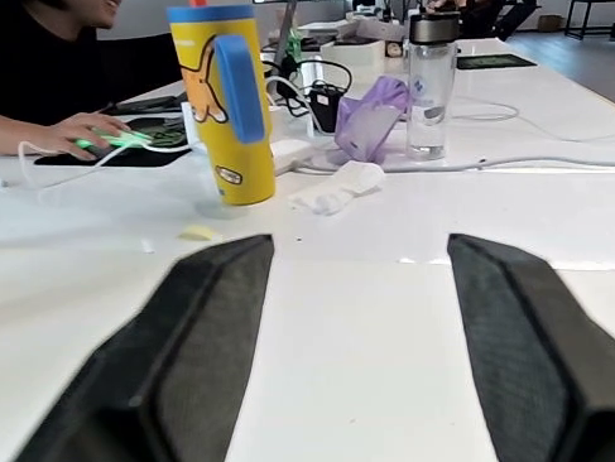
Give the 3D distance separating the surface at (x=5, y=371) and the surface at (x=62, y=215).
257 millimeters
Give the 3D distance separating the surface at (x=558, y=312) and the surface at (x=476, y=333).
24 millimeters
Give the 3D distance separating the surface at (x=489, y=178) and the surface at (x=570, y=91).
530 millimeters
Would you say the surface at (x=5, y=371) lies more than 400 millimeters from where the camera is? Answer yes or no.
No
